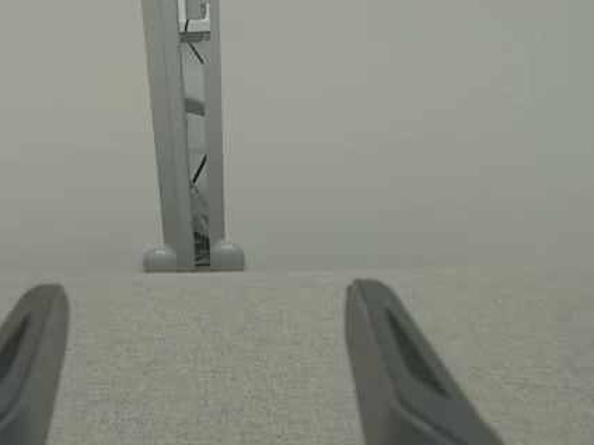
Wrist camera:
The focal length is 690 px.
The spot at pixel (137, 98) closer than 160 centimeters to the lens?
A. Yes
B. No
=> A. Yes
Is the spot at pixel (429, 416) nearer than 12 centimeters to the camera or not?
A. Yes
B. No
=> A. Yes
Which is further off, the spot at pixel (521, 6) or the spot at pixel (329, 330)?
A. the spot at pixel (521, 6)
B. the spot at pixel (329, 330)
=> A. the spot at pixel (521, 6)
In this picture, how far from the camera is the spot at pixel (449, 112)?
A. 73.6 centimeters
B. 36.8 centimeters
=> A. 73.6 centimeters
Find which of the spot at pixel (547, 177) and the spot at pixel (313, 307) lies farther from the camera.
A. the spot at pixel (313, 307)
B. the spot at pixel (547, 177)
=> B. the spot at pixel (547, 177)
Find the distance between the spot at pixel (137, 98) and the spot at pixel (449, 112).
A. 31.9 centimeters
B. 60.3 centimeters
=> A. 31.9 centimeters
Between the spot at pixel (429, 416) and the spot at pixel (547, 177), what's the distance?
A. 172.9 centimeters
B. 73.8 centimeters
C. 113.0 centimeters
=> B. 73.8 centimeters
